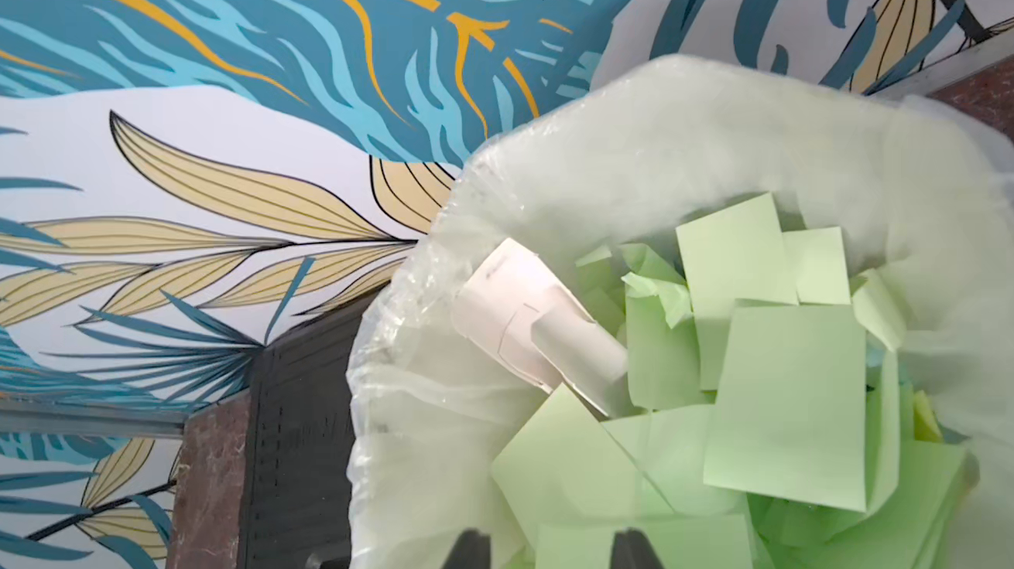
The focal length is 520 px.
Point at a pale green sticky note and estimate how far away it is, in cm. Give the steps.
Location: (733, 252)
Opposite edges: (692, 299), (794, 283)
Size in the image = sqrt((794 - 692)**2 + (299 - 283)**2) = 103 px
True size ~ 4.4 cm
Depth = focal length * true size / size in the image = 520 * 4.4 / 103 = 22.2 cm
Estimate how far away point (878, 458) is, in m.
0.17
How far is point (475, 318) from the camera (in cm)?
23.6
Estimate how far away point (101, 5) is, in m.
0.29
